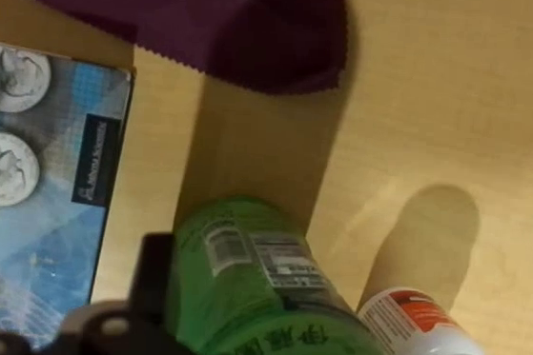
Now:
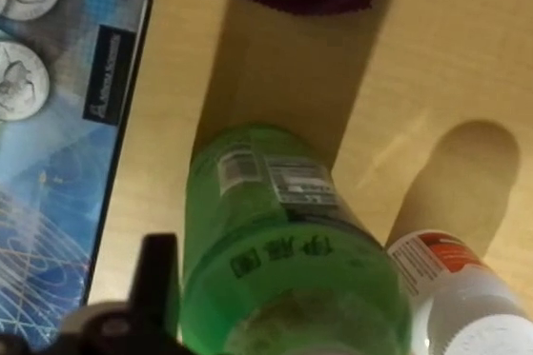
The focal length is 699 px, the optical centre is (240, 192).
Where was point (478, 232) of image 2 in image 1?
[444, 287]
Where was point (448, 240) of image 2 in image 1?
[418, 297]
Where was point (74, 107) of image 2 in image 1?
[63, 191]
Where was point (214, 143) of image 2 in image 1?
[196, 215]
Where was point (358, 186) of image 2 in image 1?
[331, 250]
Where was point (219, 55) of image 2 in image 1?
[198, 133]
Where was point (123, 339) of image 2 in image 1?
on the gripper
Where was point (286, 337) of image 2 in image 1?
out of view
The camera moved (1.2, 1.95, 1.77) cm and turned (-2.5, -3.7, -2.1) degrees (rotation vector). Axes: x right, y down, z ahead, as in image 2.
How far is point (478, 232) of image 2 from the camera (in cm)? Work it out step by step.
Same point in image 1: (444, 287)
Lens distortion: small
Corrected for the turn = (444, 287) rotated by (2.5, 3.7, 2.1) degrees = (490, 266)
Shift in y = 266 − 232 = 34 px
Pixels from centre = 266 − 192 = 74 px
Depth = (focal length × move down − pixels from centre × move ahead) / shift = (699 × 1.95 − 74 × 1.77) / 34 = (1363.05 − 130.98) / 34 = 1232.07 / 34 = 36.2 cm
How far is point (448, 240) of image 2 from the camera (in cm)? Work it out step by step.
Same point in image 1: (418, 297)
Lens distortion: small
Corrected for the turn = (418, 297) rotated by (2.5, 3.7, 2.1) degrees = (462, 275)
Shift in y = 275 − 240 = 35 px
Pixels from centre = 275 − 192 = 83 px
Depth = (focal length × move down − pixels from centre × move ahead) / shift = (699 × 1.95 − 83 × 1.77) / 35 = (1363.05 − 146.91) / 35 = 1216.14 / 35 = 34.7 cm
